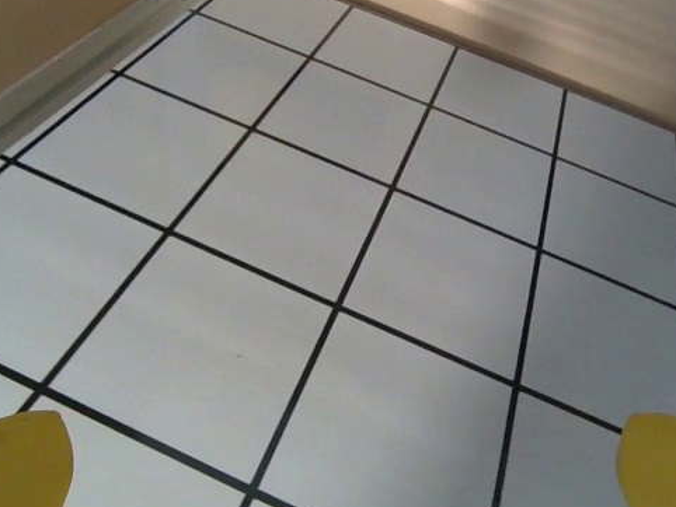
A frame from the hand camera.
Which is nearest the camera out of the point at column 326, row 353 and the point at column 275, row 174?
A: the point at column 326, row 353 B: the point at column 275, row 174
A
how far apart the point at column 0, row 264 and the point at column 51, row 28
A: 17.7 inches B: 8.9 inches
B
Compared with the point at column 51, row 28, is the point at column 157, row 184 farther from the camera?
A: No B: Yes
A
dist the point at column 275, row 174 to the point at column 157, row 184?
A: 2.7 inches B: 5.8 inches
A
which one is more distant the point at column 0, row 264 or the point at column 476, row 163
A: the point at column 476, row 163 B: the point at column 0, row 264
A
Guess how far the point at column 215, row 28 is from the lens.
A: 16.6 inches B: 29.6 inches C: 94.0 inches D: 52.7 inches
A
